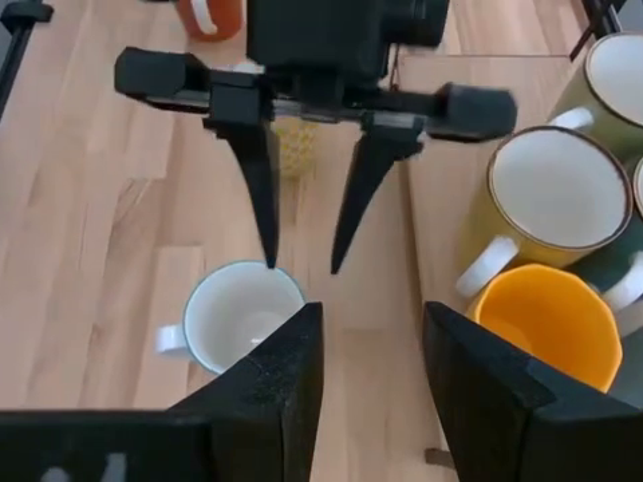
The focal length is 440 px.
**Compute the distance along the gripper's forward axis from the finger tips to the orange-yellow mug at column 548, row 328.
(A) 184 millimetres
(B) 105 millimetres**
A

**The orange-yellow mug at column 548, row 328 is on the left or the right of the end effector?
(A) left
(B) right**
B

